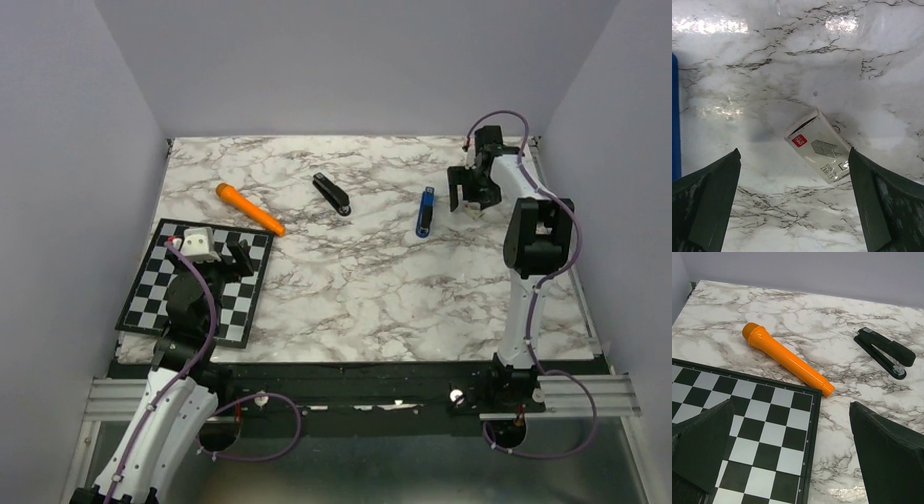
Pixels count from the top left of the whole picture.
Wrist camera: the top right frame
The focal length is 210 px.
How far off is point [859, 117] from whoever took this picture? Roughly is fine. 0.16 meters.
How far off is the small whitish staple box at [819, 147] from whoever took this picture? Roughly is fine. 0.15 meters.
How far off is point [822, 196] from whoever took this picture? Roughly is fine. 0.19 meters.
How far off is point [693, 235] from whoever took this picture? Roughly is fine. 0.08 meters.
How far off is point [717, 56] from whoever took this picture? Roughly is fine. 0.14 meters.
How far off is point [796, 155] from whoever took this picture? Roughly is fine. 0.17 meters.
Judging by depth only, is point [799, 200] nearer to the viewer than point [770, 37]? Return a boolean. False
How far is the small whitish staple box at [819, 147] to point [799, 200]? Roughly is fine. 0.08 meters.
